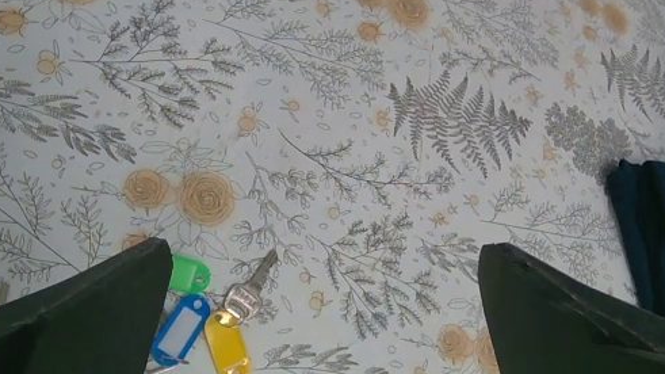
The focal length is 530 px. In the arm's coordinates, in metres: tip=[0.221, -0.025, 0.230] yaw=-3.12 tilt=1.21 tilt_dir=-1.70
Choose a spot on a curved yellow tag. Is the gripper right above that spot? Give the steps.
Curved yellow tag: pixel (225, 339)
Spot straight below the gripper: (196, 308)
Error right in the picture ≈ 0.021 m
Error up in the picture ≈ -0.018 m
Picture right, in the arm's axes = (cos(yaw), sin(yaw)) = (cos(-3.12), sin(-3.12)) = (-1.000, -0.022)
Picture up, in the arm's axes = (-sin(yaw), cos(yaw)) = (0.022, -1.000)
Move = error right × picture right + error up × picture up = 0.021 × (-1.000, -0.022) + (-0.018) × (0.022, -1.000) = (-0.021, 0.018) m
Target = tip + move = (0.221, -0.025) + (-0.021, 0.018) = (0.200, -0.007) m
Distance to move = √((-0.021)² + 0.018²) = 0.028 m
Lined up (within 0.02 m)? 0.028 ≥ 0.02, so no
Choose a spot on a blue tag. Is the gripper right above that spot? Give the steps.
Blue tag: pixel (179, 332)
Spot straight below the gripper: (196, 308)
Error right in the picture ≈ -0.009 m
Error up in the picture ≈ -0.015 m
Picture right, in the arm's axes = (cos(yaw), sin(yaw)) = (cos(-3.12), sin(-3.12)) = (-1.000, -0.022)
Picture up, in the arm's axes = (-sin(yaw), cos(yaw)) = (0.022, -1.000)
Move = error right × picture right + error up × picture up = -0.009 × (-1.000, -0.022) + (-0.015) × (0.022, -1.000) = (0.009, 0.015) m
Target = tip + move = (0.221, -0.025) + (0.009, 0.015) = (0.230, -0.010) m
Distance to move = √(0.009² + 0.015²) = 0.017 m
Lined up (within 0.02 m)? 0.017 < 0.02, so yes
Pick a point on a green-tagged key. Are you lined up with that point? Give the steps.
Green-tagged key: pixel (191, 275)
Spot straight below the gripper: (196, 308)
Error right in the picture ≈ -0.005 m
Error up in the picture ≈ 0.021 m
Picture right, in the arm's axes = (cos(yaw), sin(yaw)) = (cos(-3.12), sin(-3.12)) = (-1.000, -0.022)
Picture up, in the arm's axes = (-sin(yaw), cos(yaw)) = (0.022, -1.000)
Move = error right × picture right + error up × picture up = -0.005 × (-1.000, -0.022) + 0.021 × (0.022, -1.000) = (0.005, -0.021) m
Target = tip + move = (0.221, -0.025) + (0.005, -0.021) = (0.226, -0.046) m
Distance to move = √(0.005² + (-0.021)²) = 0.022 m
Lined up (within 0.02 m)? 0.022 ≥ 0.02, so no
